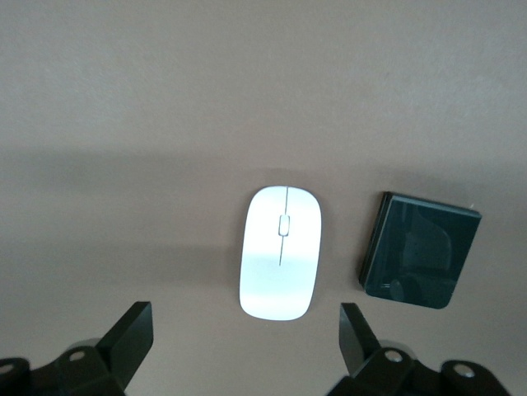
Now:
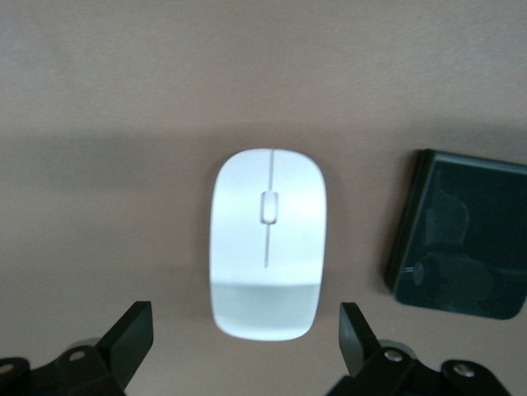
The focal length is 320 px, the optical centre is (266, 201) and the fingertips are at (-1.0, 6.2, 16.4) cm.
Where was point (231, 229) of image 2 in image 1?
[258, 238]
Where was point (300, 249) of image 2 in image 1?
[303, 255]
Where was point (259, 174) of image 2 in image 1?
[278, 202]
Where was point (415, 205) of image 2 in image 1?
[379, 230]
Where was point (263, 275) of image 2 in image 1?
[277, 270]
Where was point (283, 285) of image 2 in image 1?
[290, 278]
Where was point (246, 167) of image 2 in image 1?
[270, 197]
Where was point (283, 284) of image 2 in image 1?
[290, 278]
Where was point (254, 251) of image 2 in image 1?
[272, 254]
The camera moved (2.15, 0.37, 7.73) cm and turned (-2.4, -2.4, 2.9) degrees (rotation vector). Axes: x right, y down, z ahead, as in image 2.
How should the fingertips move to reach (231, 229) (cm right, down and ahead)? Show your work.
In image 1: (258, 238)
Lens distortion: small
Corrected for the turn = (258, 238) rotated by (2.4, 2.4, -2.9) degrees = (273, 224)
Disparity in x = 273 - 231 = 42 px
Pixels from centre = 273 - 266 = 7 px
Depth = (focal length · move right - pixels from centre · move ahead) / disparity = (320 · 2.15 - 7 · 7.73) / 42 = (688 - 54.11) / 42 = 633.89 / 42 = 15.1 cm
Right of the camera = (x - centre x) · depth / focal length = (231 - 266) · 15.1 / 320 = -1.7 cm
Down from the camera = (y - centre y) · depth / focal length = (229 - 201) · 15.1 / 320 = 1.3 cm
Offset = (right, down, depth) - fingertips = (-1.7, 1.3, 15.1) - (-1.0, 6.2, 16.4) = (-0.7, -4.9, -1.3) cm
If I closed now, would that point be between the fingertips? no
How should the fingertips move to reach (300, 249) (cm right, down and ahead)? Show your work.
In image 1: (303, 255)
Lens distortion: small
Corrected for the turn = (303, 255) rotated by (2.4, 2.4, -2.9) degrees = (319, 239)
Disparity in x = 319 - 300 = 19 px
Pixels from centre = 319 - 266 = 53 px
Depth = (focal length · move right - pixels from centre · move ahead) / disparity = (320 · 2.15 - 53 · 7.73) / 19 = (688 - 409.69) / 19 = 278.31 / 19 = 14.6 cm
Right of the camera = (x - centre x) · depth / focal length = (300 - 266) · 14.6 / 320 = 1.6 cm
Down from the camera = (y - centre y) · depth / focal length = (249 - 201) · 14.6 / 320 = 2.2 cm
Offset = (right, down, depth) - fingertips = (1.6, 2.2, 14.6) - (-1.0, 6.2, 16.4) = (2.6, -4.0, -1.8) cm
If I closed now, would that point be between the fingertips? no
